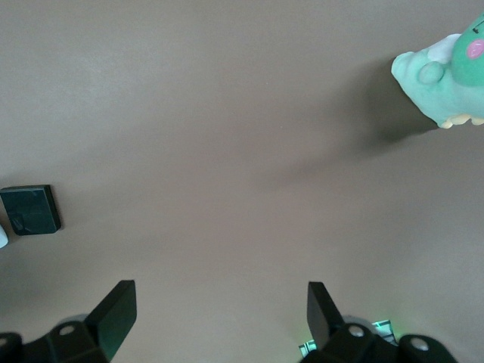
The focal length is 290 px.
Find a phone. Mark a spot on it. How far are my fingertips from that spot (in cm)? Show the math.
Where the fingertips would meet: pixel (224, 289), depth: about 16.4 cm
Phone: pixel (30, 211), depth: about 48.1 cm
Forward = object depth - fingertip depth = 48.1 - 16.4 = 31.7 cm
Right of the fingertips: about -34.3 cm
Down from the fingertips: about -1.2 cm
Distance = sqrt(forward^2 + right^2 + down^2) = sqrt(31.7^2 + (-34.3)^2 + (-1.2)^2) = 46.7 cm
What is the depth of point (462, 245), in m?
0.540
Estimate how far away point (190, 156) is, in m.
0.472
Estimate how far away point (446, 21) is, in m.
0.414
